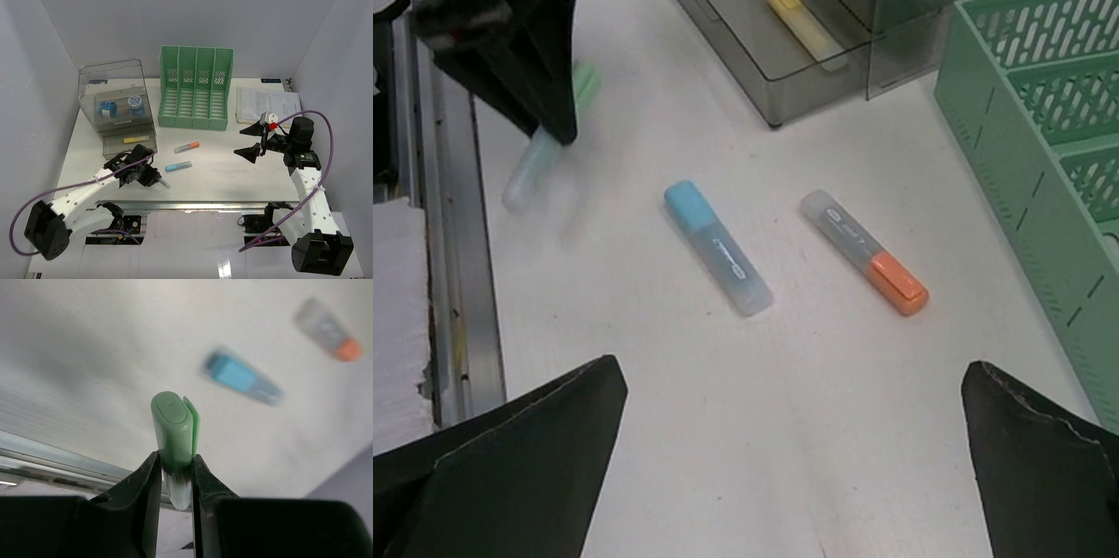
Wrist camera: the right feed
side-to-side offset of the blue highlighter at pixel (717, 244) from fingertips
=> That's 2.6 in left.
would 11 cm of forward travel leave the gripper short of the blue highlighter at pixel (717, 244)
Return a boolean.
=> true
